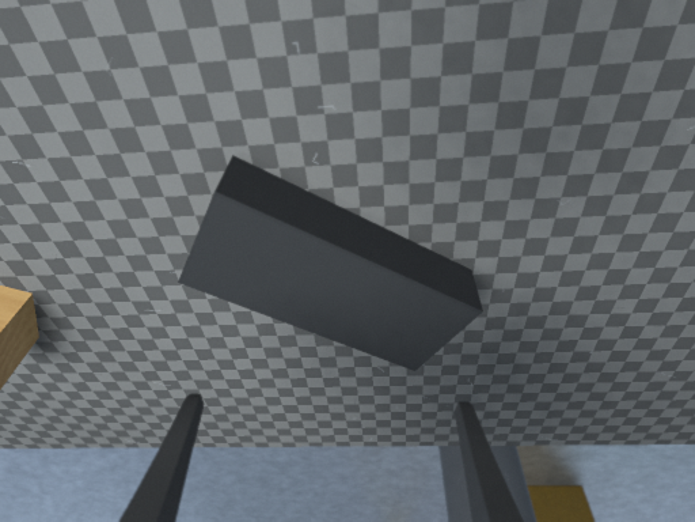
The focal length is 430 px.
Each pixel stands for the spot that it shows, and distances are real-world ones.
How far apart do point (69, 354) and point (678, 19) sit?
0.26m

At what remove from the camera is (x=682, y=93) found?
0.12 meters

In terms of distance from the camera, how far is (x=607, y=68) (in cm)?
11.4

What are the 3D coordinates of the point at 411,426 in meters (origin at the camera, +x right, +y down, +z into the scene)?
(0.036, 0.092, 0.239)

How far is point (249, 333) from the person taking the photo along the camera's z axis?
0.19m

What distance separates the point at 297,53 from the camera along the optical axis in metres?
0.11

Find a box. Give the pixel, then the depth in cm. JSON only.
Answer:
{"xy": [327, 269], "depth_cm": 13.4}

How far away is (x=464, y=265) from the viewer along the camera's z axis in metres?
0.16

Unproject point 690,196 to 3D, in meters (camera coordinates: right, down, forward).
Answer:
(0.110, -0.021, 0.138)

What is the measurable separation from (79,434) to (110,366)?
0.08 m

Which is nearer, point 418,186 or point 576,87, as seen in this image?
point 576,87

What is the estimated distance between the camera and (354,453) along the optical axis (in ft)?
6.24

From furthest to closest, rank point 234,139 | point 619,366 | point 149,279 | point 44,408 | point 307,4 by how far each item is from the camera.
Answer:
point 44,408, point 619,366, point 149,279, point 234,139, point 307,4

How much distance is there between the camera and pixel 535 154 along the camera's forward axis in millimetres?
131

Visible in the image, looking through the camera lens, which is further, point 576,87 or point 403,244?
point 403,244

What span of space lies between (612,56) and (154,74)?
0.12 meters

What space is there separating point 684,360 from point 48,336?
290 mm

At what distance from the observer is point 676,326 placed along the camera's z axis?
179 mm
